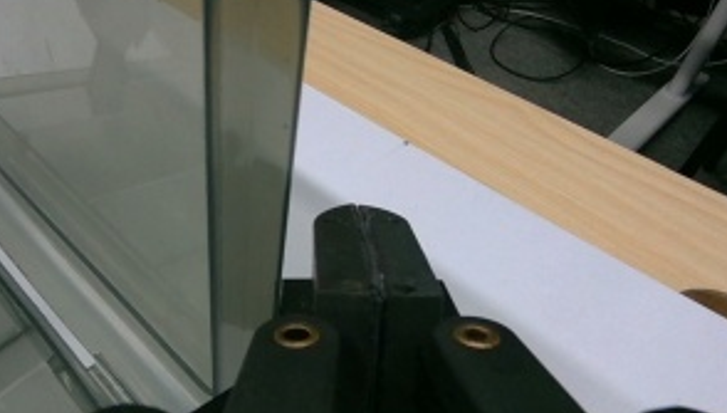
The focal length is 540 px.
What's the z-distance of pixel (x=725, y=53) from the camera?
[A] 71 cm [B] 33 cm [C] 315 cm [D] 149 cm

D

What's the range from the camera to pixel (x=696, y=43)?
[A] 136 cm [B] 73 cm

A

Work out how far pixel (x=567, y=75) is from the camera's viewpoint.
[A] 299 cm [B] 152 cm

B

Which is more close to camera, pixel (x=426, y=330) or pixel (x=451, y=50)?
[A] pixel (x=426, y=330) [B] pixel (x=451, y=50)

A

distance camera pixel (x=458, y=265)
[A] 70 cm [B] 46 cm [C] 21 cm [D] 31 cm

C

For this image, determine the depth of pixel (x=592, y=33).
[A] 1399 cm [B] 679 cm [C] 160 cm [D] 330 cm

C

